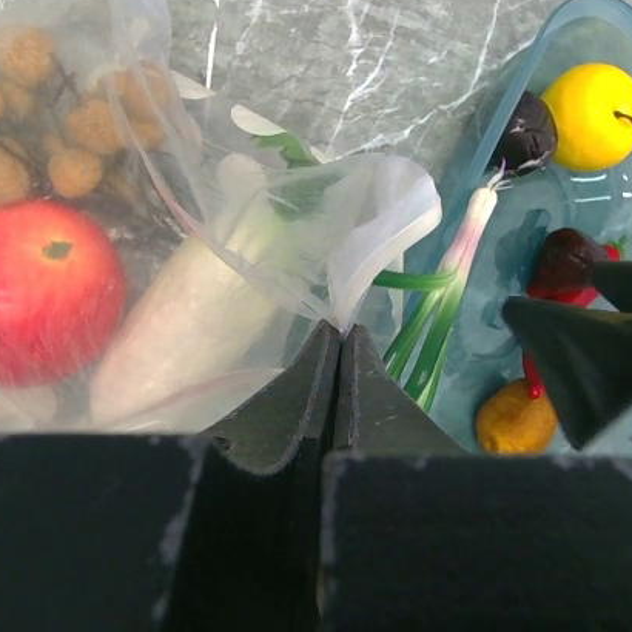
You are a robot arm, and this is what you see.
Query: To tap the yellow fruit at <597, 107> on the edge farthest from the gripper, which edge should the gripper aim for, right or left as seen by the camera?
Result: right
Query: Is it wrong to say the red apple at <22, 299> isn't to the right of the yellow fruit at <597, 107>?
Result: no
Query: If a point cloud filter discards everything nearer than a cutoff distance, which of the yellow fruit at <597, 107> or the red apple at <22, 299> could survive while the other is cut?
Result: the yellow fruit
Query: If the red apple at <22, 299> were slid left in the camera's view with the gripper held still, would the two get closer?
Result: no
